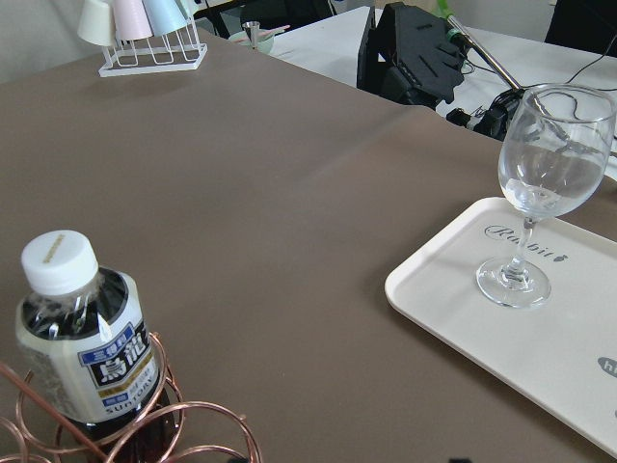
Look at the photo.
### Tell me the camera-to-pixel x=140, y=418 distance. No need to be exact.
Roughly 10 inches from the viewpoint.

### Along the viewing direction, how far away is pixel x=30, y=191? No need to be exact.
Depth: 26 inches.

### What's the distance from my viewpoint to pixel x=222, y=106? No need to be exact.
It's roughly 33 inches from the lens.

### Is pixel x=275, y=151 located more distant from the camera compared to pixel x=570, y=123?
yes

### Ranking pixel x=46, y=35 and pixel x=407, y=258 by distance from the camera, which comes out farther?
pixel x=46, y=35

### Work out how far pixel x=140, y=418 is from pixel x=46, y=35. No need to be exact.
I get 67 inches.

